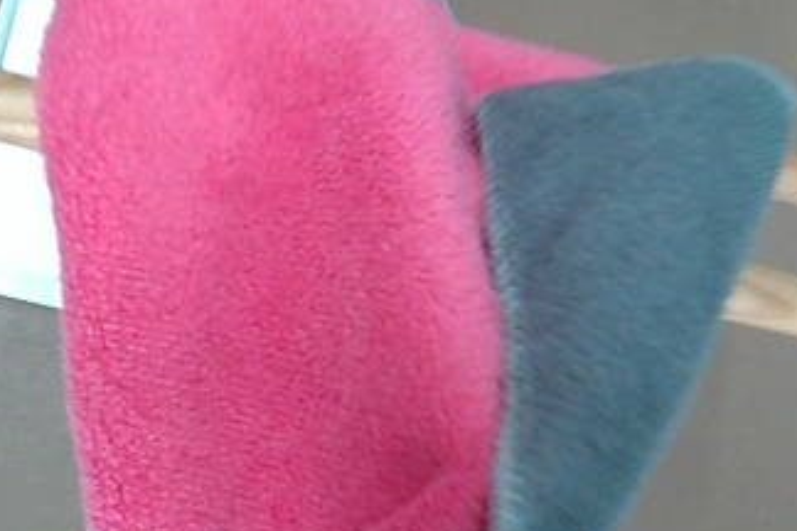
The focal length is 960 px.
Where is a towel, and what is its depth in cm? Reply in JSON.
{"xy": [257, 269], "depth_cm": 16.6}
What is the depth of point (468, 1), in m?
0.335
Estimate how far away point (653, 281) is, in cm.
14.8
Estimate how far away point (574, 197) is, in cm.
15.4
